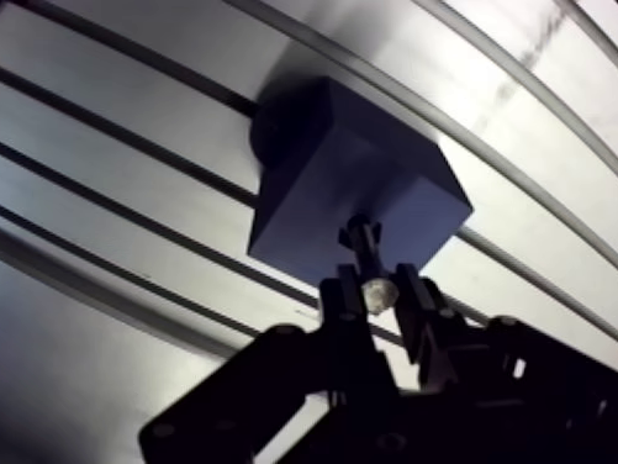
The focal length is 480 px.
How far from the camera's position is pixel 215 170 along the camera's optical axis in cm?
26.8

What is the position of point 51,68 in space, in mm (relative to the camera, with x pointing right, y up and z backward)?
(-146, 94, -230)

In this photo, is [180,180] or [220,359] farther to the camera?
[220,359]

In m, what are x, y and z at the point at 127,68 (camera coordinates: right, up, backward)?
(-0.098, 0.089, -0.233)

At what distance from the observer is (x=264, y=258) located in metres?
0.214

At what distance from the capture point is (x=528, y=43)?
0.222 m

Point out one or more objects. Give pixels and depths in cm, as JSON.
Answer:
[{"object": "blue block", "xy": [354, 185], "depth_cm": 19.4}]

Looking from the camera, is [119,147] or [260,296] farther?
[260,296]

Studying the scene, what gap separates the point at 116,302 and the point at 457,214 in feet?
0.814

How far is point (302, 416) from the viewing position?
386 millimetres

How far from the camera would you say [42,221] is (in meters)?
0.288

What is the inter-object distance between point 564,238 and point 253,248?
0.218m

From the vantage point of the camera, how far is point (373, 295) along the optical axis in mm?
168

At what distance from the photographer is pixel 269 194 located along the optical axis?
0.228 metres

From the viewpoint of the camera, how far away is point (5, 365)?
365 millimetres

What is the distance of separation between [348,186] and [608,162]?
0.201 metres

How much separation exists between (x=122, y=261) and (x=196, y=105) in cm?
12.6

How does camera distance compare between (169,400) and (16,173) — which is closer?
(16,173)
